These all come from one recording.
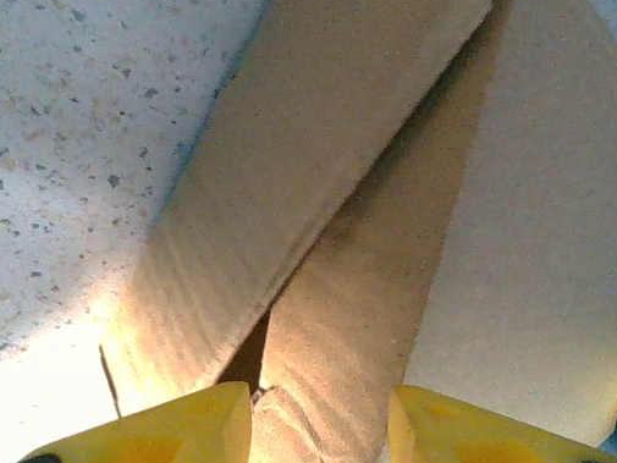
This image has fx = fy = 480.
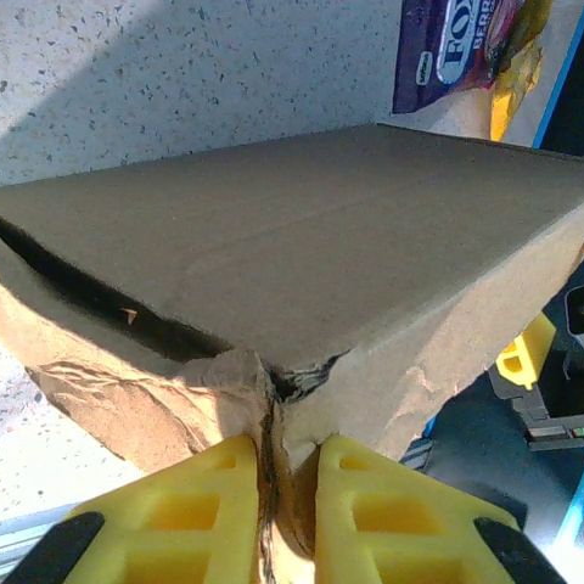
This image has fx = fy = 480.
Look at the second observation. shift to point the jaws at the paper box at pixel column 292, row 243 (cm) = right by 0.1 and up by 2.7
